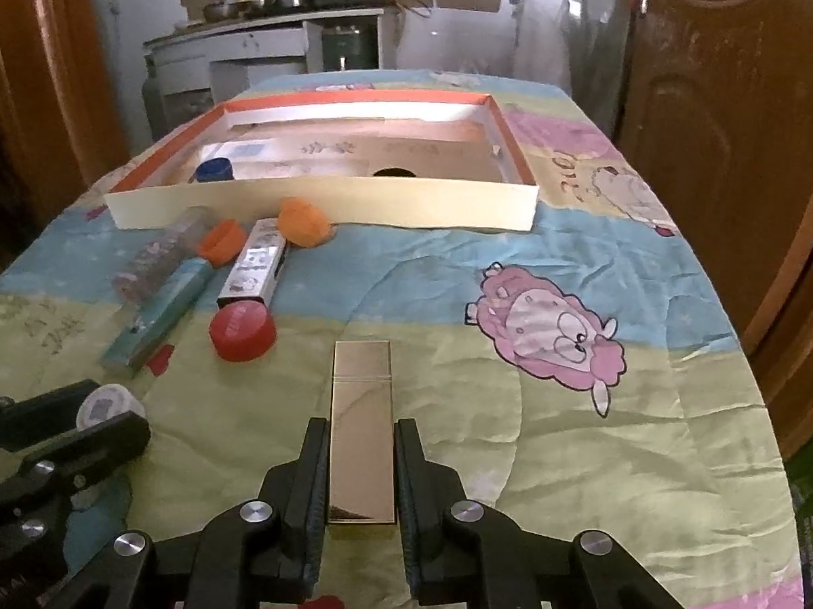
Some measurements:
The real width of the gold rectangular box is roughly 17 millimeters.
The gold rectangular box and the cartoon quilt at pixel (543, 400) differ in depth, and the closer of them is the gold rectangular box.
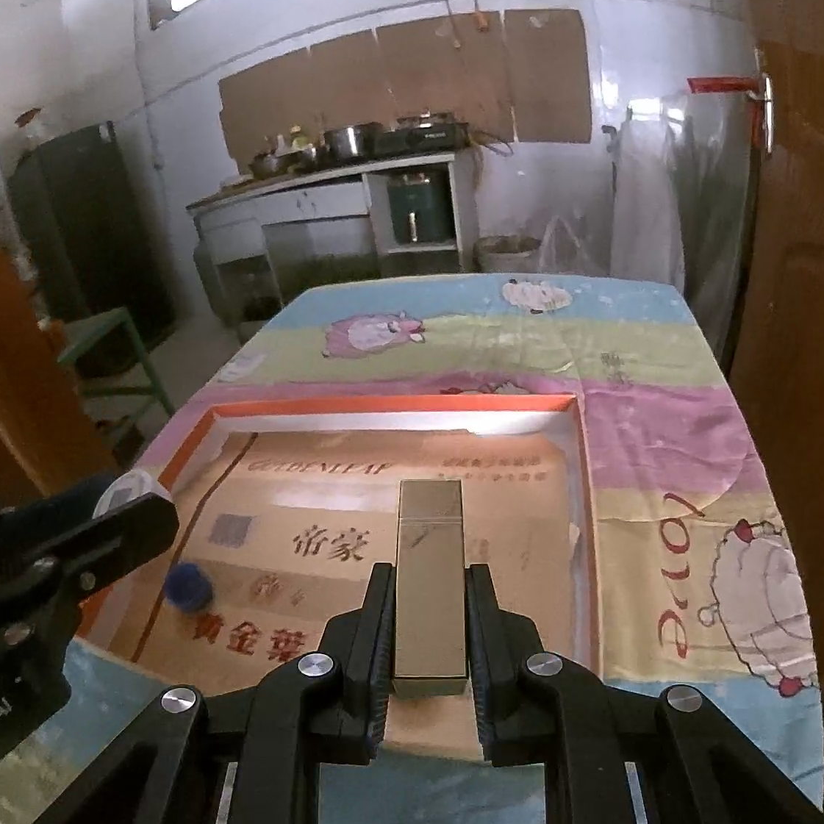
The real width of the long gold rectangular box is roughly 17 millimeters.
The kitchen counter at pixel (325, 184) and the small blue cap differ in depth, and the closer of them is the small blue cap.
